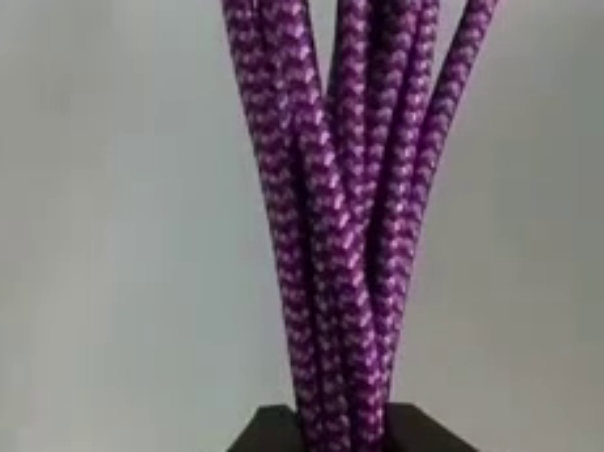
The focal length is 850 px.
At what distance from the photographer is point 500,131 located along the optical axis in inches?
6.08

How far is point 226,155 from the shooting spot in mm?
145

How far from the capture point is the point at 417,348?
0.153m

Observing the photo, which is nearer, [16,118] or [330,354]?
[330,354]

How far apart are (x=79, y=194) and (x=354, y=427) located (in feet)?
0.229

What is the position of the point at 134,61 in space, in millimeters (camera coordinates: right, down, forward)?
(-27, -27, 141)

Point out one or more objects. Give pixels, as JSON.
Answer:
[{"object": "dark blue-purple braided cable", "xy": [351, 131]}]

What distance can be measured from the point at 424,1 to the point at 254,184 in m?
0.055

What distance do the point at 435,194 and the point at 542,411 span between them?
4.7cm

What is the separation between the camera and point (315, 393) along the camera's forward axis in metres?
0.093

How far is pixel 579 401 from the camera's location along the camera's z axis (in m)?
0.161

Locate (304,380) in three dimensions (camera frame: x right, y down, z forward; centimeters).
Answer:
(0.0, 1.7, 9.3)

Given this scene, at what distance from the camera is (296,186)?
0.313ft

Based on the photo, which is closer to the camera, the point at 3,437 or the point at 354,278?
the point at 354,278

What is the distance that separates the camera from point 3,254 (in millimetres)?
138

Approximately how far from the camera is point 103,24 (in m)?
0.140
